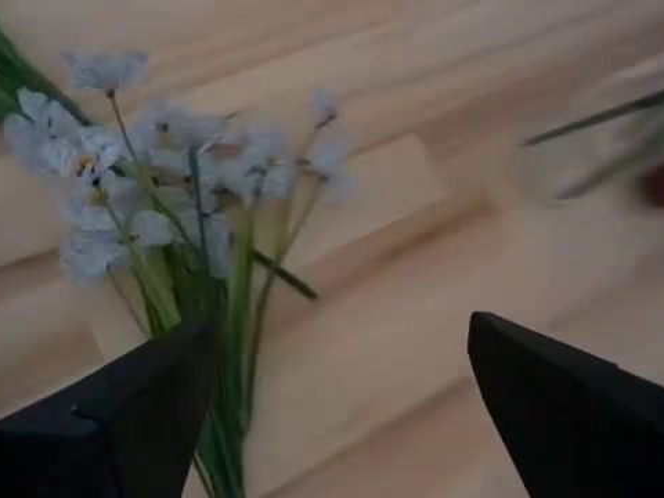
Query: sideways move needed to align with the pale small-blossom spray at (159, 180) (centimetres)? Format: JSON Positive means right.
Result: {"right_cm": -8.7}
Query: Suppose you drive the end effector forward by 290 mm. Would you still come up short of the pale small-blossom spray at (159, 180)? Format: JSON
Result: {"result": false}
